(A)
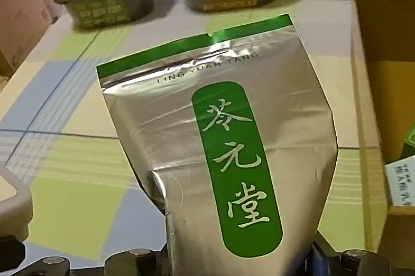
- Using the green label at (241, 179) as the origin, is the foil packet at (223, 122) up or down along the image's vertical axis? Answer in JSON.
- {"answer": "up"}
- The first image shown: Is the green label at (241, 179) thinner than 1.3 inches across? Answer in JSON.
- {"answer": true}
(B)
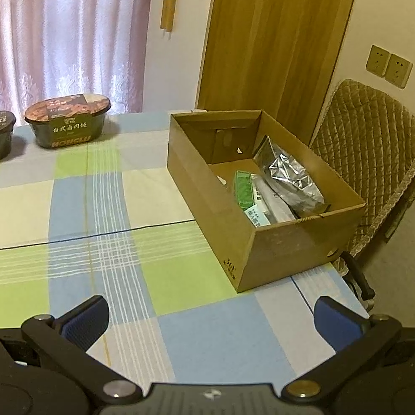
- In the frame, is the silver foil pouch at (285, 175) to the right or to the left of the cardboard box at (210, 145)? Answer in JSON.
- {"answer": "right"}
